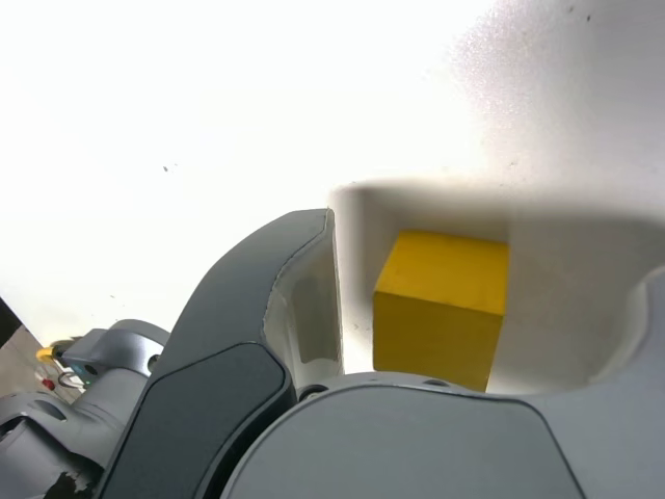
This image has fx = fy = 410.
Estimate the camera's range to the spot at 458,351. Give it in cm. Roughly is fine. ~13 cm
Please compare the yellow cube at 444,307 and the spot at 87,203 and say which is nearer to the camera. The yellow cube at 444,307
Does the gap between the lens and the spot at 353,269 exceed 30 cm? Nope
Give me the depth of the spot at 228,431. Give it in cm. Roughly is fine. ~6 cm
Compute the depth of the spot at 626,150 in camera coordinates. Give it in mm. ~118 mm
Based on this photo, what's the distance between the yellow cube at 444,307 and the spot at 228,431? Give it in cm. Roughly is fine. ~8 cm
